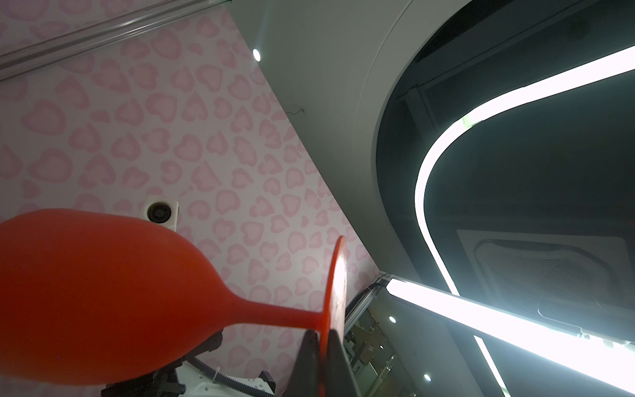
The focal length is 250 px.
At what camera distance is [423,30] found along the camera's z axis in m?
1.416

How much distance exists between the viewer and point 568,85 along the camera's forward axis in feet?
3.684

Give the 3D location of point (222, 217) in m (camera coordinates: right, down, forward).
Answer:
(-0.277, 0.051, 0.741)

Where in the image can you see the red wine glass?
(84, 298)

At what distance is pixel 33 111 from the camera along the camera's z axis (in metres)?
0.552

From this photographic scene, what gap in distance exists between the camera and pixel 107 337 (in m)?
0.101

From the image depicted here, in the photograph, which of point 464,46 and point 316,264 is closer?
point 316,264

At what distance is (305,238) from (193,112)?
1.606ft

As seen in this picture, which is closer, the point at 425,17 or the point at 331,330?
the point at 331,330

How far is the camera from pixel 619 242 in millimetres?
1427

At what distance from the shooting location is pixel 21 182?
0.543m

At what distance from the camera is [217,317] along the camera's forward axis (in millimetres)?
122

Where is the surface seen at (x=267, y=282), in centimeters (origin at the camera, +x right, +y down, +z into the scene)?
(-15.8, 24.8, 79.8)

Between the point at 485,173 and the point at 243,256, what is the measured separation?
1.907 m

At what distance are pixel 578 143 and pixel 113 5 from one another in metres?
2.123

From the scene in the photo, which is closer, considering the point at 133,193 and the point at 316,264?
the point at 133,193

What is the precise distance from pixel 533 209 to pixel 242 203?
199.1 centimetres

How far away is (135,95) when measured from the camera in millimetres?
643
